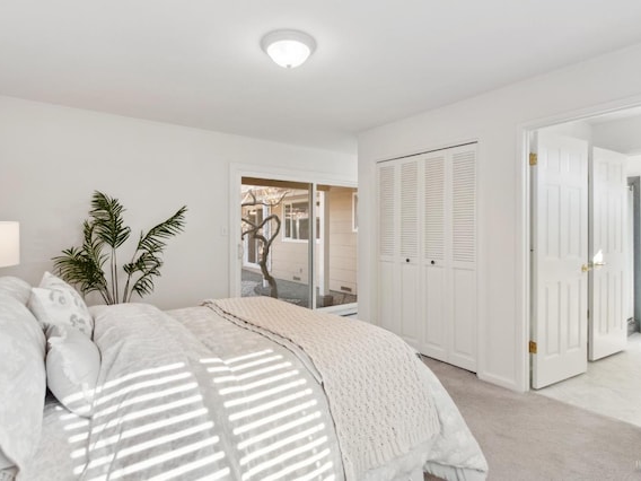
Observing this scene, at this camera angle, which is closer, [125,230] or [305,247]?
[125,230]

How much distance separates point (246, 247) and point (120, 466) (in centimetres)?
364

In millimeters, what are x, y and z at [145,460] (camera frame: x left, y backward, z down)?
(504, -1075, 630)

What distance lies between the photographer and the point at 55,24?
6.77 ft

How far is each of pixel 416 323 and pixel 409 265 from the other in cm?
58

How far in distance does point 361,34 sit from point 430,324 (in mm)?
2627

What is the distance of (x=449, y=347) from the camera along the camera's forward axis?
3507 mm

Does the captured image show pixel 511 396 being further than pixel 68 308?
Yes

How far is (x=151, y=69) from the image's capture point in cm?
263

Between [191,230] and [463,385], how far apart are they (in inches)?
120

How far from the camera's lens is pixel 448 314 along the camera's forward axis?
11.5ft

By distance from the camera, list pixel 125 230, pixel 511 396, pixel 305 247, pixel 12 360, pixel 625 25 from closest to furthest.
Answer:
pixel 12 360
pixel 625 25
pixel 511 396
pixel 125 230
pixel 305 247

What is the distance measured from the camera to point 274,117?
375 cm

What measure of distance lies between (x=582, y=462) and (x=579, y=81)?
2.37 metres

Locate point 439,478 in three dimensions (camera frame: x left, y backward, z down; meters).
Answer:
(-0.61, -1.94, 1.21)

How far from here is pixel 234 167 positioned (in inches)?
173

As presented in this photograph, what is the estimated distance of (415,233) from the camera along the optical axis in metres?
3.80

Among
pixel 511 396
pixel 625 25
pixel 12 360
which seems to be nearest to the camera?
pixel 12 360

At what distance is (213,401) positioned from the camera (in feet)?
4.17

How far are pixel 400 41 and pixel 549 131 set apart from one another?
1.91 metres

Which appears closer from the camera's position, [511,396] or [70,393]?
[70,393]

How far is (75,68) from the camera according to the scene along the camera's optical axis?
103 inches

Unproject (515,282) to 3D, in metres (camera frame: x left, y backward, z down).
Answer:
(-1.53, -3.00, 0.33)
